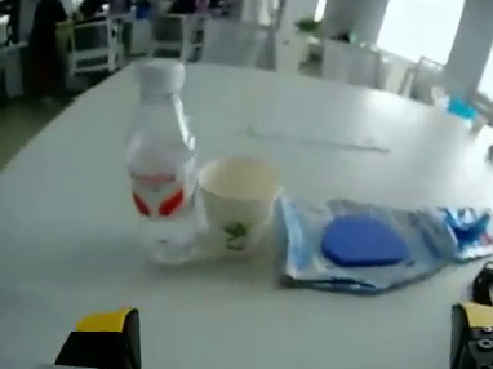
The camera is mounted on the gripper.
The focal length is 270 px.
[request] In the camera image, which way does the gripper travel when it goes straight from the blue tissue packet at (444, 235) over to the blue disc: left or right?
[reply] Left.
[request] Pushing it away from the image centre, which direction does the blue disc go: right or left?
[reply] Right.
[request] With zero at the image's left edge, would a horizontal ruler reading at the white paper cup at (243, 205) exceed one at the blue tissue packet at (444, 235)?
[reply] No.
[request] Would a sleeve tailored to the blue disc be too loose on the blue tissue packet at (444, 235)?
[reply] No.
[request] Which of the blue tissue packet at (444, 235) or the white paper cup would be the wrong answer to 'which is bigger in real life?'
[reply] The white paper cup.
